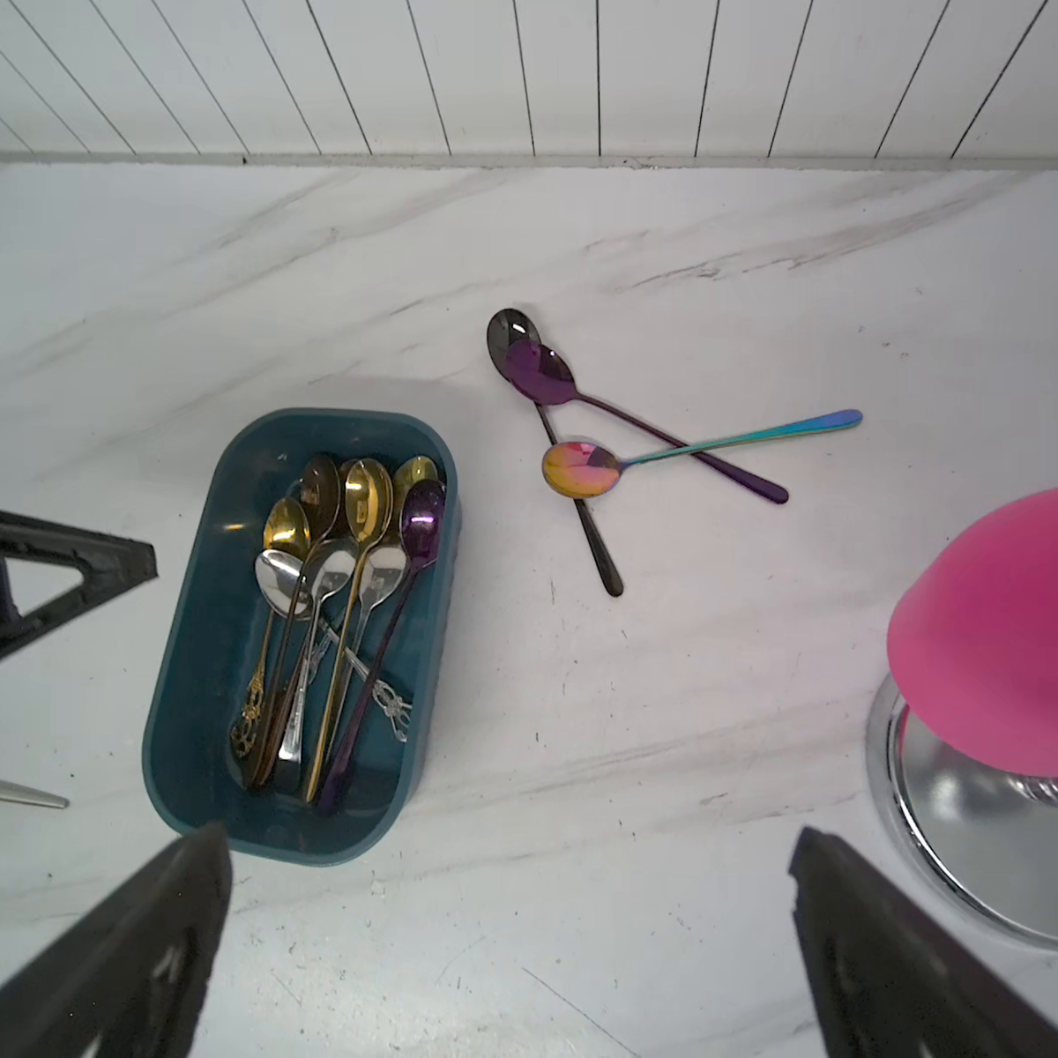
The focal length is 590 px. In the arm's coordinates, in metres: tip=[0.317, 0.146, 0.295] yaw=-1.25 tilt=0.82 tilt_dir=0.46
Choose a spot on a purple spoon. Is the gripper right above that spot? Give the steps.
Purple spoon: pixel (533, 368)
Going straight down, the gripper lands at: (581, 790)
Gap right in the picture ~ -0.023 m
Gap up in the picture ~ 0.255 m
Picture right, in the arm's axes = (cos(yaw), sin(yaw)) = (cos(-1.25), sin(-1.25)) = (0.315, -0.949)
Picture up, in the arm's axes = (-sin(yaw), cos(yaw)) = (0.949, 0.315)
Move = gap right * picture right + gap up * picture up = -0.023 * (0.315, -0.949) + 0.255 * (0.949, 0.315) = (0.235, 0.102) m
Goal = tip + move = (0.317, 0.146) + (0.235, 0.102) = (0.552, 0.248) m
Distance to move = sqrt(0.235**2 + 0.102**2) = 0.256 m
Lined up (within 0.02 m)? 0.256 >= 0.02, so no
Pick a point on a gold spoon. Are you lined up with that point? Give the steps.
Gold spoon: pixel (368, 490)
Going straight down, the gripper lands at: (581, 790)
Gap right in the picture ~ -0.136 m
Gap up in the picture ~ 0.176 m
Picture right, in the arm's axes = (cos(yaw), sin(yaw)) = (cos(-1.25), sin(-1.25)) = (0.315, -0.949)
Picture up, in the arm's axes = (-sin(yaw), cos(yaw)) = (0.949, 0.315)
Move = gap right * picture right + gap up * picture up = -0.136 * (0.315, -0.949) + 0.176 * (0.949, 0.315) = (0.124, 0.185) m
Goal = tip + move = (0.317, 0.146) + (0.124, 0.185) = (0.441, 0.331) m
Distance to move = sqrt(0.124**2 + 0.185**2) = 0.223 m
Lined up (within 0.02 m)? 0.223 >= 0.02, so no
